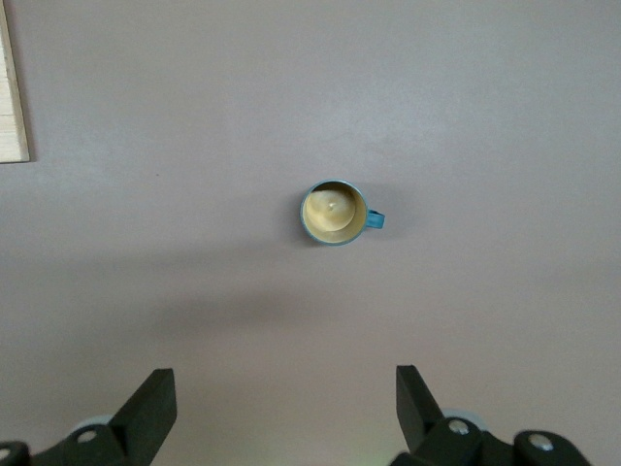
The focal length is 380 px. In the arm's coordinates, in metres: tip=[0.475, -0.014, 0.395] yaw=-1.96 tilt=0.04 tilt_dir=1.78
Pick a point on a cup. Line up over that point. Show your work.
Cup: at (335, 214)
Going straight down, the gripper lands at: (311, 237)
Gap right in the picture: about 0.034 m
Gap up in the picture: about 0.035 m
Picture right, in the arm's axes = (cos(yaw), sin(yaw)) = (cos(-1.96), sin(-1.96)) = (-0.379, -0.925)
Picture up, in the arm's axes = (-sin(yaw), cos(yaw)) = (0.925, -0.379)
Move = gap right * picture right + gap up * picture up = 0.034 * (-0.379, -0.925) + 0.035 * (0.925, -0.379) = (0.019, -0.045) m
New position = tip + move = (0.475, -0.014) + (0.019, -0.045) = (0.494, -0.059) m
Distance to move = sqrt(0.019^2 + (-0.045)^2) = 0.049 m
Lined up already (within 0.02 m)? 0.049 >= 0.02, so no
